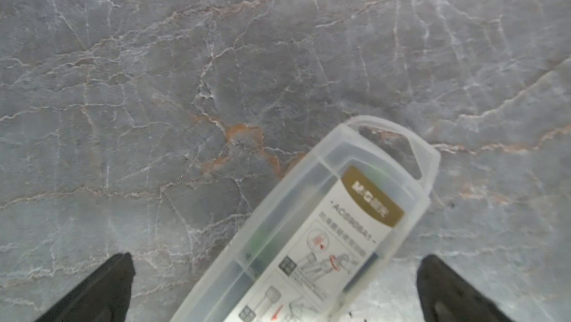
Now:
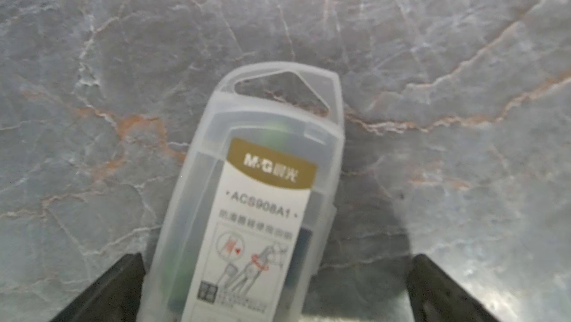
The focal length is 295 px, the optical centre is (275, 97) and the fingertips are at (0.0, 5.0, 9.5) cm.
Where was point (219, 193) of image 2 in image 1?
[325, 200]
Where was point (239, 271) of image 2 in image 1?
[317, 261]
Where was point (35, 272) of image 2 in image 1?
[148, 243]
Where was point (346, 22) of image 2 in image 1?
[411, 62]
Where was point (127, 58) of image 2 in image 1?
[237, 79]
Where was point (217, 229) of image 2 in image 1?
[313, 224]
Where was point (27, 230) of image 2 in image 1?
[146, 209]
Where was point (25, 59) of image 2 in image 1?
[158, 74]
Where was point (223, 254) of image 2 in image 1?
[310, 244]
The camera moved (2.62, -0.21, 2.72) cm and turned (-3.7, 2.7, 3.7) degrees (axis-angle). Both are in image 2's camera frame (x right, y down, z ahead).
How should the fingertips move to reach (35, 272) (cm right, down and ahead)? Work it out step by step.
Match in image 1: (148, 243)
Lens distortion: small
Corrected for the turn = (148, 243) rotated by (3.7, -2.7, -3.7) degrees = (144, 231)
Shift in x = 144 − 35 = 109 px
Pixels from centre = 144 − 275 = -131 px
Depth = (focal length × move right − pixels from centre × move ahead) / shift = (295 × 2.62 − (-131) × 2.72) / 109 = (772.9 − (-356.32)) / 109 = 1129.22 / 109 = 10.4 cm
Right of the camera ≈ -8.5 cm
Down from the camera ≈ 5.8 cm
From the fingertips = (right, down, depth) − fingertips = (-8.5, 5.8, 10.4) − (0.0, 5.0, 9.5) = (-8.5, 0.8, 0.9) cm
Would closing now pinch that exact spot? no
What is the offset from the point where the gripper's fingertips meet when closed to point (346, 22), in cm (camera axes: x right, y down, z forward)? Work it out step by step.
Match in image 1: (411, 62)
Lens distortion: small
Corrected for the turn = (411, 62) rotated by (3.7, -2.7, -3.7) degrees = (393, 35)
Shift in x = 393 − 346 = 47 px
Pixels from centre = 393 − 275 = 118 px
Depth = (focal length × move right − pixels from centre × move ahead) / shift = (295 × 2.62 − 118 × 2.72) / 47 = (772.9 − 320.96) / 47 = 451.94 / 47 = 9.6 cm
Right of the camera = (x − centre x) × depth / focal length = (346 − 275) × 9.6 / 295 = 2.3 cm
Down from the camera = (y − centre y) × depth / focal length = (22 − 97) × 9.6 / 295 = -2.4 cm
From the fingertips = (right, down, depth) − fingertips = (2.3, -2.4, 9.6) − (0.0, 5.0, 9.5) = (2.3, -7.4, 0.1) cm
Would closing now pinch that exact spot? no
